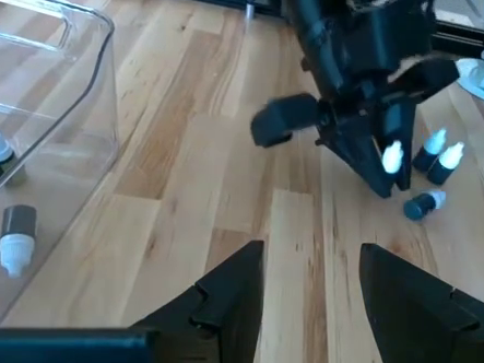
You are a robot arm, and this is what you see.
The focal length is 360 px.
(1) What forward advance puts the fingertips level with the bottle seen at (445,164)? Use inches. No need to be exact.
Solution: approximately 9 in
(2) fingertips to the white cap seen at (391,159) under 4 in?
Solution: no
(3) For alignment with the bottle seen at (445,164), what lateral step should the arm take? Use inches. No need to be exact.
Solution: right 6 in
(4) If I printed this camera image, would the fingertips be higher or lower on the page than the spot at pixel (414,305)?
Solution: higher
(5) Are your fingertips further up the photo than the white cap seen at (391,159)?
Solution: no
